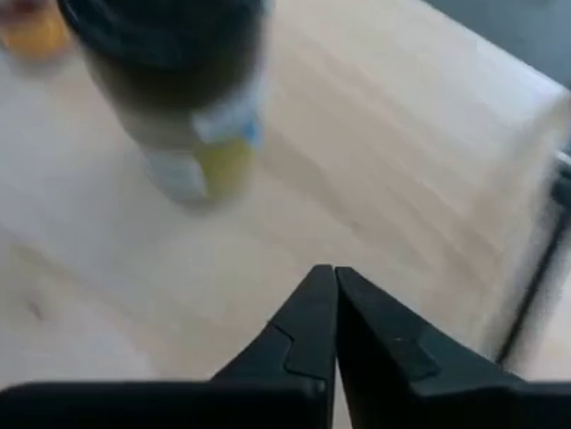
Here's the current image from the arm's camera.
depth of the dark jar at pixel column 170, row 60
Roughly 9.6 centimetres.

Need depth of point column 294, row 56 from the camera.
Roughly 20.8 centimetres.

In this picture, how far from the camera is point column 432, row 10?
Roughly 22.4 centimetres.

From this vantage point, how far off is point column 111, row 6?
Roughly 9.4 centimetres.

What's the camera depth reading for point column 345, row 378?
Roughly 9.1 centimetres.

